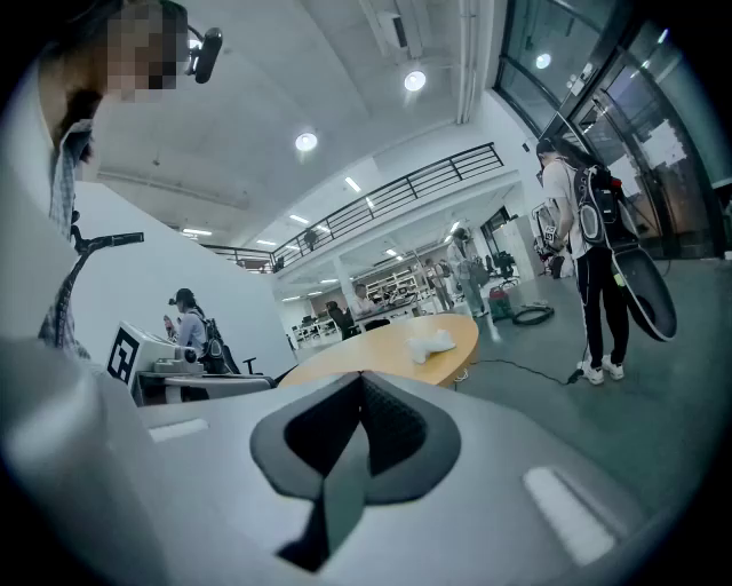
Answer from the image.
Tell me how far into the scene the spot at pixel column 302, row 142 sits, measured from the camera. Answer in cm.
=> around 287.9 centimetres
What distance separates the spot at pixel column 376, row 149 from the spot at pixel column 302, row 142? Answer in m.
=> around 1.737 metres
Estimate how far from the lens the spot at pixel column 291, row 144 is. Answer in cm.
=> around 289.1 centimetres
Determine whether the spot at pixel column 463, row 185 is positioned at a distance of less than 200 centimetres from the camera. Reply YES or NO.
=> NO
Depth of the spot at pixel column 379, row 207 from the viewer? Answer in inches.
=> around 147.3 inches
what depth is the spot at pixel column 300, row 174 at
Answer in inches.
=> around 143.6 inches
